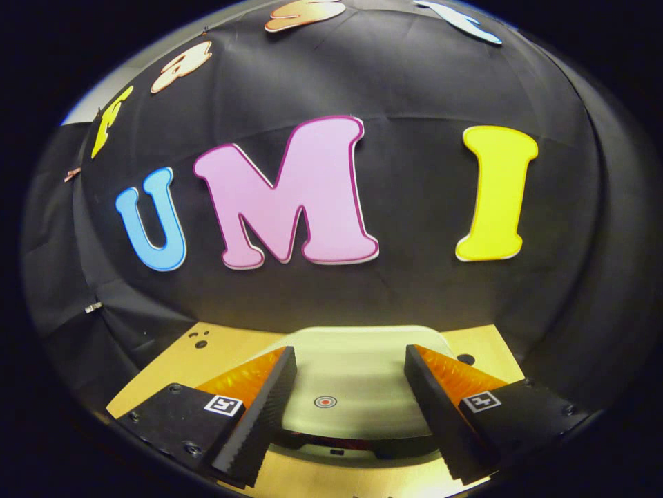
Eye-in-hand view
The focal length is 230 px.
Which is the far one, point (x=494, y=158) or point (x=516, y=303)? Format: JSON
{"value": "point (x=516, y=303)"}
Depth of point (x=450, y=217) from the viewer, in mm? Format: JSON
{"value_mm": 345}
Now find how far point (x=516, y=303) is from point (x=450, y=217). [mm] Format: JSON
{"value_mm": 347}
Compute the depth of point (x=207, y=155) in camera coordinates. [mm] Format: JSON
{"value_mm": 362}
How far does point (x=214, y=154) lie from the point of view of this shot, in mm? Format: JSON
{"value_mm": 358}
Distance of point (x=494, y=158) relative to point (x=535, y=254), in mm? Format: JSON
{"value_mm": 262}
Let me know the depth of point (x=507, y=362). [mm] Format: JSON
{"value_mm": 338}
